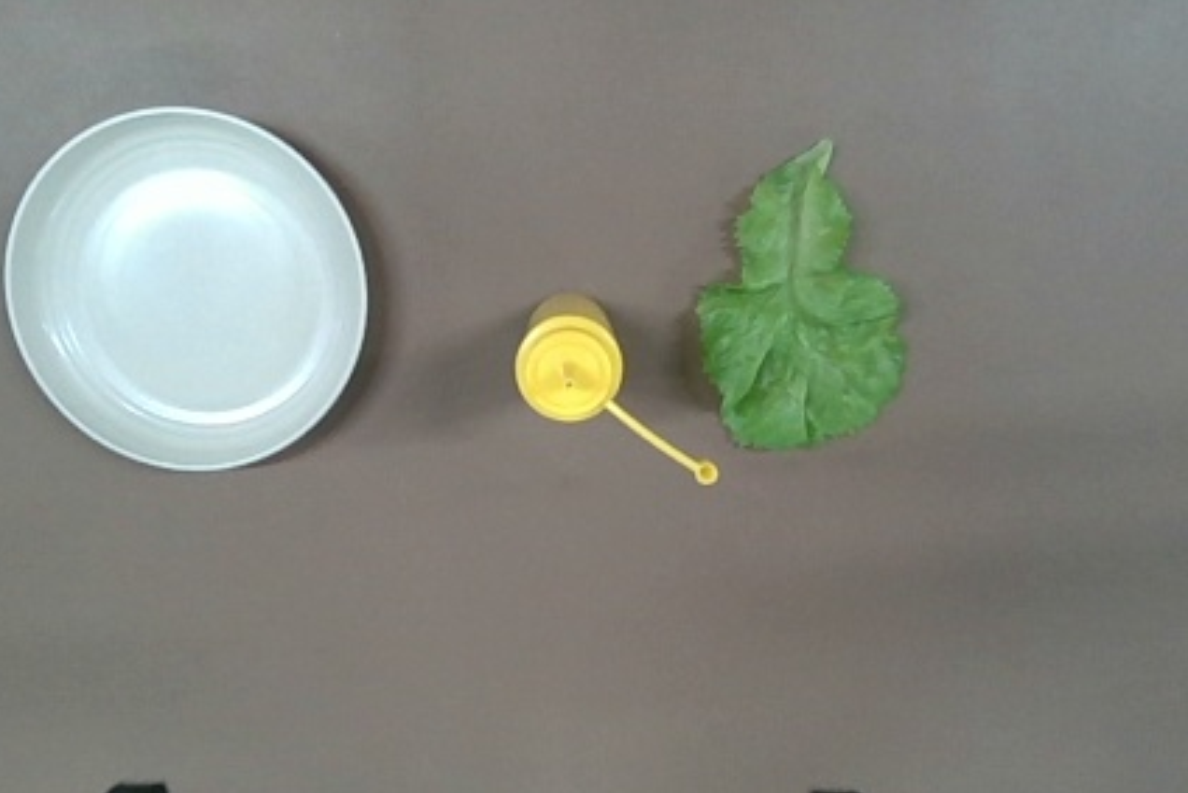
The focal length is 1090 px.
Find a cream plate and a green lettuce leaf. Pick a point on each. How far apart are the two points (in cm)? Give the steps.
Cream plate: at (186, 292), depth ≈ 60.9 cm
Green lettuce leaf: at (802, 348), depth ≈ 60.8 cm
Difference across the image ≈ 34.8 cm
Depth difference = 60.9 - 60.8 = 0.1 cm
Straight-line distance = √(difference across the image² + depth difference²) = √(34.8² + 0.1²) = 34.8 cm
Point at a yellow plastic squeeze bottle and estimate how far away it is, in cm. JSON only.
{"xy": [572, 362], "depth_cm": 46.9}
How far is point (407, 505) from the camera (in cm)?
64.1
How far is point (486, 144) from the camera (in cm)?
59.9
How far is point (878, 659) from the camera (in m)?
0.66
